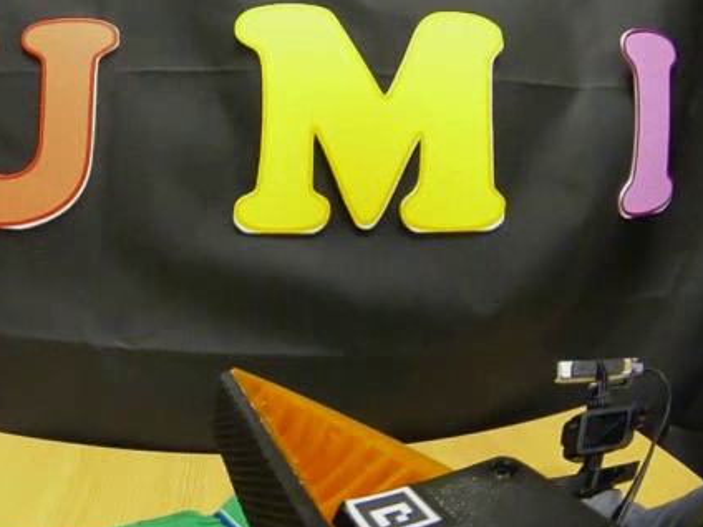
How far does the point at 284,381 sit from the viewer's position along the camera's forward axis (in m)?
0.62

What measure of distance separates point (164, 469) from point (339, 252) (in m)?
0.35

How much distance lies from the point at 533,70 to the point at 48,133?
23.91 inches

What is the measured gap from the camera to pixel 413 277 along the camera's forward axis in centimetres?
61.9

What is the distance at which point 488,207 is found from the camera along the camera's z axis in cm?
63.5

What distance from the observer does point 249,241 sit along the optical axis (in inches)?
22.25

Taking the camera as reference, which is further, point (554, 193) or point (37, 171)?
point (554, 193)

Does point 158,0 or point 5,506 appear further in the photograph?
point 158,0

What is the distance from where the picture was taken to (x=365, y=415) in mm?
662

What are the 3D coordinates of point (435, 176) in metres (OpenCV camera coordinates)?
(0.100, -0.106, 0.607)

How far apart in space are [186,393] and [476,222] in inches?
15.90

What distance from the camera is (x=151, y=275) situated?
0.55 metres

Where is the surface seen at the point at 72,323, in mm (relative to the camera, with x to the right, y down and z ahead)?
(-306, 87, 538)

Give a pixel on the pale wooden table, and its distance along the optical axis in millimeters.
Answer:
(35,489), 468 millimeters

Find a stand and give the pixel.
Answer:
[599,433]

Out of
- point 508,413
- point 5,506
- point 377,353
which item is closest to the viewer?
point 5,506

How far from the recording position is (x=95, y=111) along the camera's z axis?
0.51 m

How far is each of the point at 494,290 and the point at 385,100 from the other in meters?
0.29

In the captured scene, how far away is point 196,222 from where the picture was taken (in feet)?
1.80
